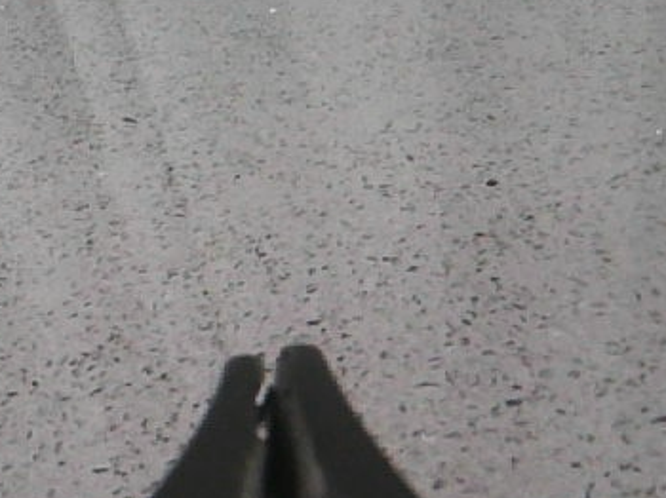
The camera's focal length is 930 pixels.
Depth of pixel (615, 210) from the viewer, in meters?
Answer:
around 0.244 metres
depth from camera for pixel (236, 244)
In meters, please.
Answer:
around 0.248 metres
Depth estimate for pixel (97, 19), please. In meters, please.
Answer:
around 0.383 metres
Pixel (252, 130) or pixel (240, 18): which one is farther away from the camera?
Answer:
pixel (240, 18)
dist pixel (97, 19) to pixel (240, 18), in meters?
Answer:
around 0.063 metres
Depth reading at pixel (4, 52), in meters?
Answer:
around 0.364 metres
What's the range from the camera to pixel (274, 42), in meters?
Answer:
around 0.347 metres
